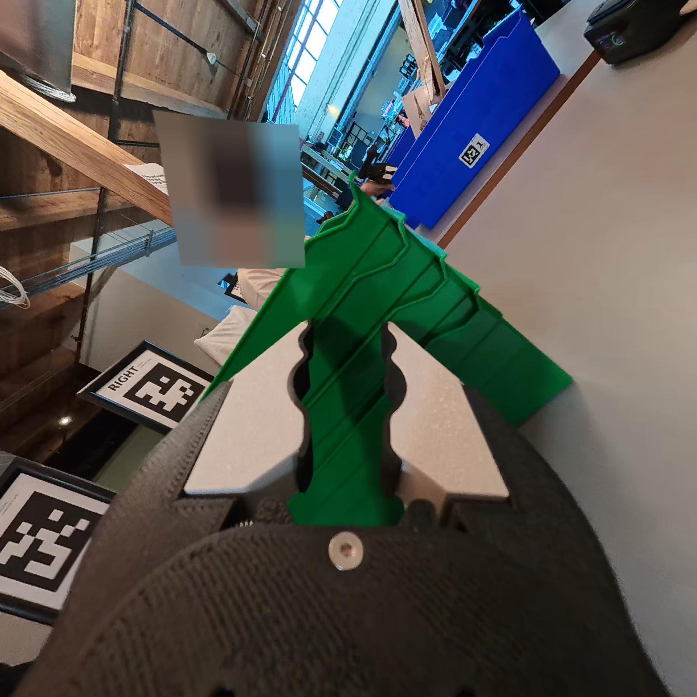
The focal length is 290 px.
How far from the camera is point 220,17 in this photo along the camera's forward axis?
3.844m

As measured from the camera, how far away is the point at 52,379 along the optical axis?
4.306 m

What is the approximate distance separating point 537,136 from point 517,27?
0.468 ft

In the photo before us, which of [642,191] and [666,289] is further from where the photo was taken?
[642,191]

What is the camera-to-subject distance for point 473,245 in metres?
0.400

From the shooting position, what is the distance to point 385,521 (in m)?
0.235

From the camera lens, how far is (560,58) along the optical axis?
44.7cm

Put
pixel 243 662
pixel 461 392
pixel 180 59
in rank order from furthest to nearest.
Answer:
pixel 180 59, pixel 461 392, pixel 243 662

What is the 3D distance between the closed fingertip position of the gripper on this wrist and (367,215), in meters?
0.051

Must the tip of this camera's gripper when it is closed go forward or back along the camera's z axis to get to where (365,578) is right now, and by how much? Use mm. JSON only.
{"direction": "back", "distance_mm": 106}

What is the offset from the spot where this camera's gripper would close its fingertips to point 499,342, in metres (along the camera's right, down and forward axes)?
(0.086, 0.011, 0.014)

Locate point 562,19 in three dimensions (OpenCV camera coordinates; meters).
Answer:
(0.387, -0.595, 0.529)

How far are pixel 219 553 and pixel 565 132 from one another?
493 millimetres

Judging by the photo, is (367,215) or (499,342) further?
(499,342)

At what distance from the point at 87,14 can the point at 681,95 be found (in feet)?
13.770

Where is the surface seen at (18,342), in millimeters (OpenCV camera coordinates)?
(-4066, -78, 3605)

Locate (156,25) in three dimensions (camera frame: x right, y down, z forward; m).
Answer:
(-2.022, -3.403, 3.082)

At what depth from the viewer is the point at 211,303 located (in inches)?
169.35

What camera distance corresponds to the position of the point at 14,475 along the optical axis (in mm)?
632

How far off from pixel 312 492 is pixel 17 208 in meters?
4.010

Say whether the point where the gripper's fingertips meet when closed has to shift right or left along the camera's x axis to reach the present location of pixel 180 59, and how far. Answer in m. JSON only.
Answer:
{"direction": "left", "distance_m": 2.082}

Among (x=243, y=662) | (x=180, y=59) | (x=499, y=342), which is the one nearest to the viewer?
(x=243, y=662)

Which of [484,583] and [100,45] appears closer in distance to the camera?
[484,583]

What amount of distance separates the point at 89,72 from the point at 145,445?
15.418 feet

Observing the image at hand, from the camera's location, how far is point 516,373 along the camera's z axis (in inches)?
7.01

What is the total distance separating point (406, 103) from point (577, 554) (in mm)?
1033

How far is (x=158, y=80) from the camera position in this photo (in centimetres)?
350.1
